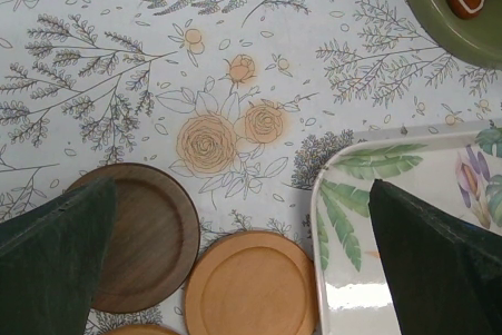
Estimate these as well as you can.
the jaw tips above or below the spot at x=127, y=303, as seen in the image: above
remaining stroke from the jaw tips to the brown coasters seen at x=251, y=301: 1.5 centimetres
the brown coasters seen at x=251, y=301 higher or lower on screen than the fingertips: lower
